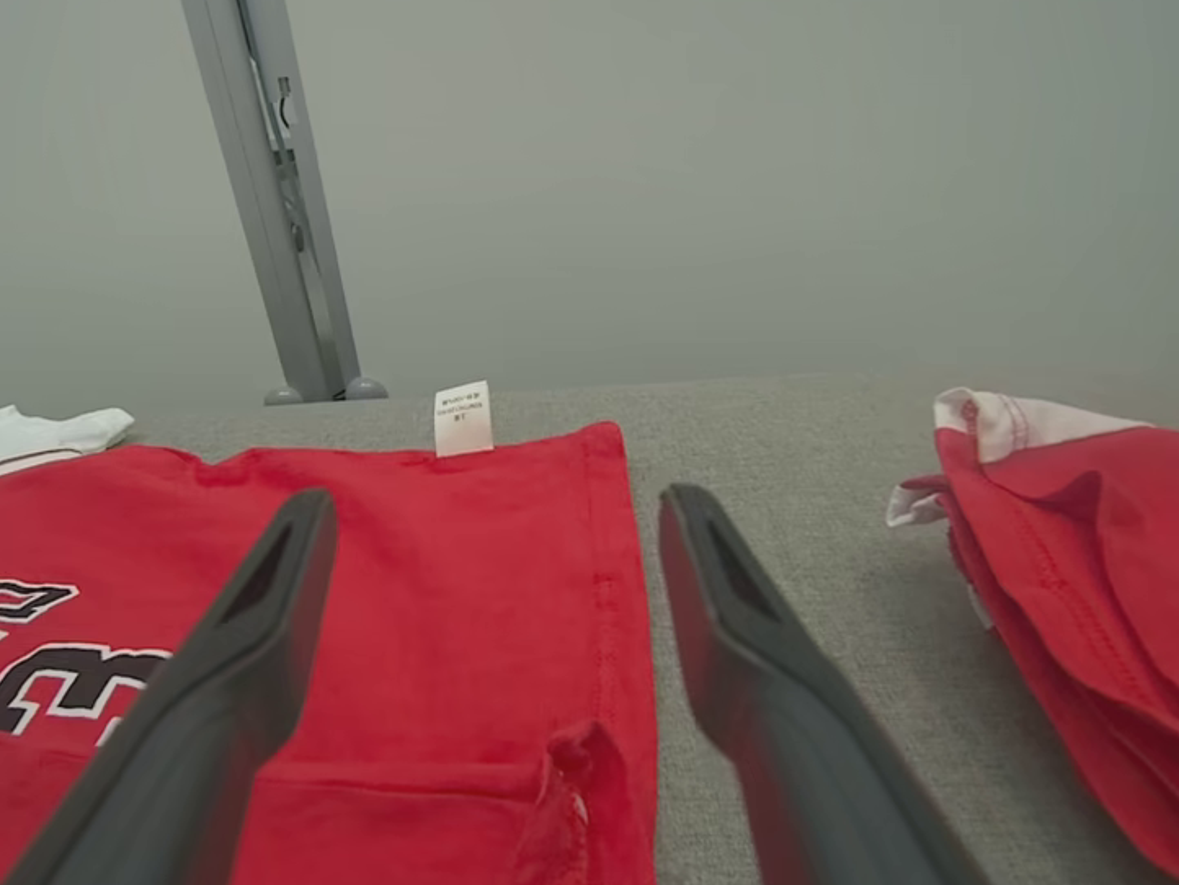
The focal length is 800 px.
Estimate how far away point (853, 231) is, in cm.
64.7
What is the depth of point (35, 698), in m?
0.26
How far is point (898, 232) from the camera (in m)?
0.64
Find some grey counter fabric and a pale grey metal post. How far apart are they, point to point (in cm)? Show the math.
Grey counter fabric: at (794, 444), depth ≈ 36.6 cm
Pale grey metal post: at (265, 183), depth ≈ 68.6 cm
Difference across the image ≈ 39.6 cm
Depth difference = 68.6 - 36.6 = 32.0 cm
Straight-line distance = √(difference across the image² + depth difference²) = √(39.6² + 32.0²) = 50.9 cm
